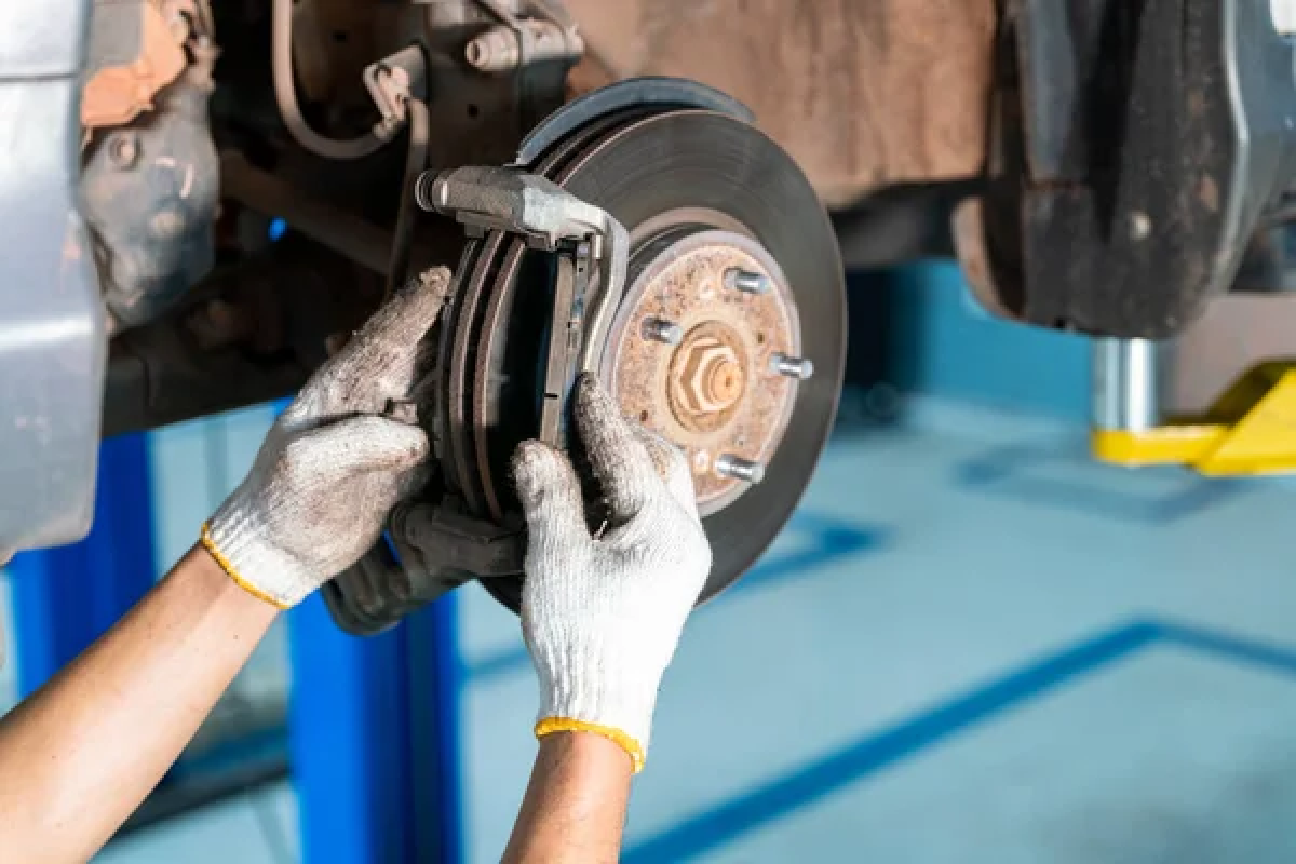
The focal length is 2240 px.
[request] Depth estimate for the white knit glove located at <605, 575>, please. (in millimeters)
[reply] Around 1201 mm.
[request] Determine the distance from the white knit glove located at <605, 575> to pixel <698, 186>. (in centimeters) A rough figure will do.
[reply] Around 26 cm.
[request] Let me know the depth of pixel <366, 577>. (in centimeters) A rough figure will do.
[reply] Around 139 cm.
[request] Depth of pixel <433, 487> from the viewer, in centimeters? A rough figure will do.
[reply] Around 131 cm.
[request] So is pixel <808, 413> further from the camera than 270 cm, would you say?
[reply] Nope.
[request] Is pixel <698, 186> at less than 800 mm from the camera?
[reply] Nope.
